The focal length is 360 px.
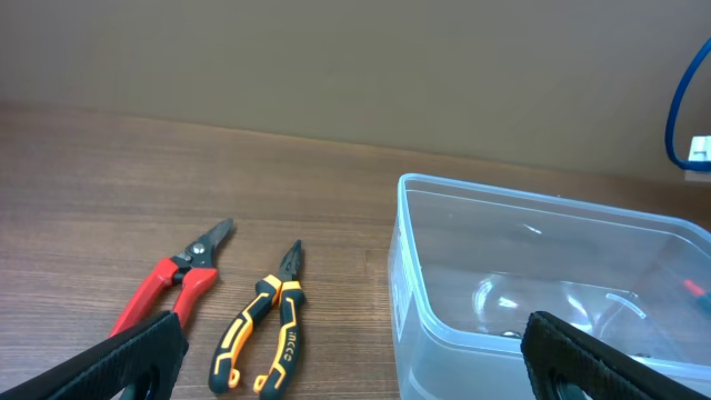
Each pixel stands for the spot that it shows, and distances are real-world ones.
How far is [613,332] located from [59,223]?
1.816 feet

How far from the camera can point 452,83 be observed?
0.585 meters

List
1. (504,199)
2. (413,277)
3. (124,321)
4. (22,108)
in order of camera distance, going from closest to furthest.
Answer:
(413,277), (124,321), (504,199), (22,108)

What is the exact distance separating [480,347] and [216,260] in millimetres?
248

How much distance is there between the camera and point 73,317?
266mm

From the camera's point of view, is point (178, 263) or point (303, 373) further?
point (178, 263)

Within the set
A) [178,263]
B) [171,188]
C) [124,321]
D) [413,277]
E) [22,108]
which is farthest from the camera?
[22,108]

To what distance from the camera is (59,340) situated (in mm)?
249

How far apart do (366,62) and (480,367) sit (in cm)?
46.9

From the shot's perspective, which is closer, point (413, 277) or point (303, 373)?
point (413, 277)

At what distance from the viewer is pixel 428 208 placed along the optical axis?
35.2cm

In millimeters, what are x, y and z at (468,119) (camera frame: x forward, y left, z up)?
(625, -194, 142)

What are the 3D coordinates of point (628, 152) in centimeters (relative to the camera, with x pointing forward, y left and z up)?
(69.4, -52.9, 9.4)

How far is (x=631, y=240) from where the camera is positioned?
0.376 meters

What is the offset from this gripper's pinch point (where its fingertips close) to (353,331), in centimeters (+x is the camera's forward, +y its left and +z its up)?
(20.6, 0.1, -7.5)

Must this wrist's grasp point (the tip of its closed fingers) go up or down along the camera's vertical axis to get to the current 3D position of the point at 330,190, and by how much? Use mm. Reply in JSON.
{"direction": "up", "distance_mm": 48}

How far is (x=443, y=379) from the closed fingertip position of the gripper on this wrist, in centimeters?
15.6

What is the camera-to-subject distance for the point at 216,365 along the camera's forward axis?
235 millimetres

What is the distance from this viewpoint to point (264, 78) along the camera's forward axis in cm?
55.5

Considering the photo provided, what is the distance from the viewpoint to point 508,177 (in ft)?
2.060

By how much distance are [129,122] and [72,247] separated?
0.289 meters

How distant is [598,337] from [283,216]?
0.347 metres

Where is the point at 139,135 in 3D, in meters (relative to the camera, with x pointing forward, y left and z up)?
(0.517, 0.313, 0.096)

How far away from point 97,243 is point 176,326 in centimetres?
30.6

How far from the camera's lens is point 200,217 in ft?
1.278

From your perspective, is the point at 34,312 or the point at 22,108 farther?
the point at 22,108

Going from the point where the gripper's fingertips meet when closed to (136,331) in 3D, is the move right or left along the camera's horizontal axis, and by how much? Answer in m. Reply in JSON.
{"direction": "left", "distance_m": 0.047}
